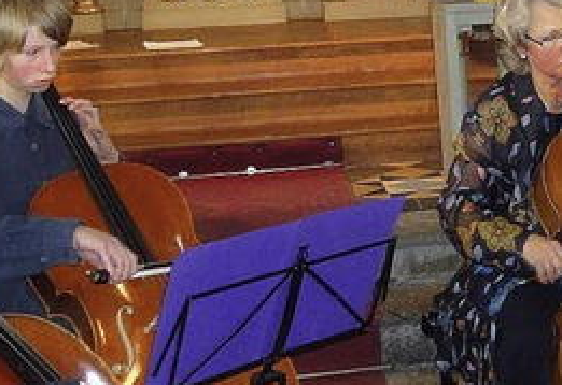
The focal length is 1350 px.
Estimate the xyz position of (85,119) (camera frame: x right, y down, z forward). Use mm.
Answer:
(-472, -175, 3344)

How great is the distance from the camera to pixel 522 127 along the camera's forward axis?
353 cm

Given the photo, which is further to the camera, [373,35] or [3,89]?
[373,35]

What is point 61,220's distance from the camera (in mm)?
2911

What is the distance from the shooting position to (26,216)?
3126 mm

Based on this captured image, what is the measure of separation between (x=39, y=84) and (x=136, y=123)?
3.29 metres

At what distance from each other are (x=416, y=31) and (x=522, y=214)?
3967 mm

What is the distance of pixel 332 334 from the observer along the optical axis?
2.68 metres

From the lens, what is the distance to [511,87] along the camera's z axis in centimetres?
358

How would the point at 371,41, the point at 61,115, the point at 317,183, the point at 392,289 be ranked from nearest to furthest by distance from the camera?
the point at 61,115 → the point at 392,289 → the point at 317,183 → the point at 371,41

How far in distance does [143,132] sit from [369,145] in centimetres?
107

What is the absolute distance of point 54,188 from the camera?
310 cm

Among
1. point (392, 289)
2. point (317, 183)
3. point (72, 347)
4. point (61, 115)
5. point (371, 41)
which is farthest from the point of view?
point (371, 41)

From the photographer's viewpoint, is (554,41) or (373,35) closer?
(554,41)

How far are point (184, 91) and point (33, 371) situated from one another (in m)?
4.79

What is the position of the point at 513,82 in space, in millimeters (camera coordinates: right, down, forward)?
(618, -292, 3586)

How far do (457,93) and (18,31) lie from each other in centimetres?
217

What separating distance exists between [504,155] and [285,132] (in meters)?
2.98

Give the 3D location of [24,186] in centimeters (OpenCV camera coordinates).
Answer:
(-61, -1, 329)

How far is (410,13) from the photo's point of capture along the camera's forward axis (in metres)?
8.27

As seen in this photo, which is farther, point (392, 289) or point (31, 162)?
point (392, 289)

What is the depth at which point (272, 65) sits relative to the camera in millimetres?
6851

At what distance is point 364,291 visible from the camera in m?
2.68
